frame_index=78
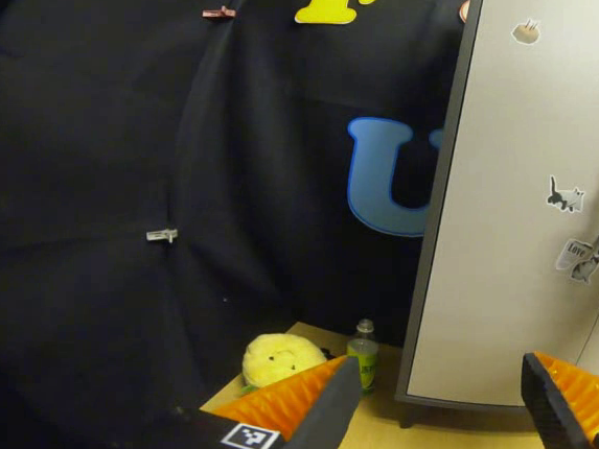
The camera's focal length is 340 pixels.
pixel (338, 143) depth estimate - 81.3 centimeters
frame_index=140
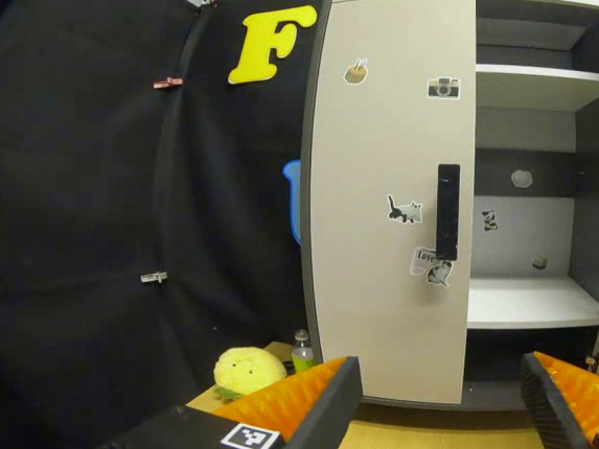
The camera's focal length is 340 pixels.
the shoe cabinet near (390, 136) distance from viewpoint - 46.2 centimeters
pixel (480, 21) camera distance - 46.5 centimeters
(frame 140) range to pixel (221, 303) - 114.1 centimeters
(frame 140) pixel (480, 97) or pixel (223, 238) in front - pixel (480, 97)
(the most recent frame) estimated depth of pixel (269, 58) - 96.7 centimeters
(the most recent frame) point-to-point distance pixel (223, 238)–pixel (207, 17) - 92.7 centimeters
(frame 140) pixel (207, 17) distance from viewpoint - 104.3 centimeters
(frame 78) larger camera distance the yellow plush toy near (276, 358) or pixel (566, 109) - the yellow plush toy near (276, 358)
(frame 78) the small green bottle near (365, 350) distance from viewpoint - 60.4 centimeters
